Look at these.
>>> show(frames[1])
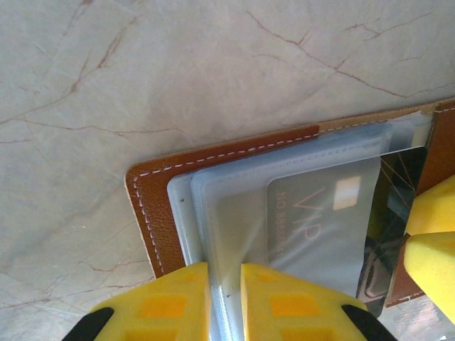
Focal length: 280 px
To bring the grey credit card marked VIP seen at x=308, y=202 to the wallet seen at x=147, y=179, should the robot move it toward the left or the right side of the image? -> Left
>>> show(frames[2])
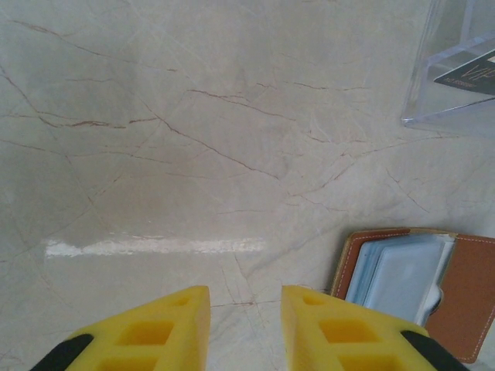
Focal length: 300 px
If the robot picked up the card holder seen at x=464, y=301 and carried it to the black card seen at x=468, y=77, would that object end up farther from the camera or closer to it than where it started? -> Closer
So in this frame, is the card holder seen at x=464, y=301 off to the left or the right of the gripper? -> Right
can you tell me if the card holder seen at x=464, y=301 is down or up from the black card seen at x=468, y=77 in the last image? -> Down
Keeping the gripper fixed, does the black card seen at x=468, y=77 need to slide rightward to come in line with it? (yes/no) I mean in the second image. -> No
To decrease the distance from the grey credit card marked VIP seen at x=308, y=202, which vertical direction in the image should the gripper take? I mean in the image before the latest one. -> Up
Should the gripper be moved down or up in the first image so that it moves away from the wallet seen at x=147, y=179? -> Down
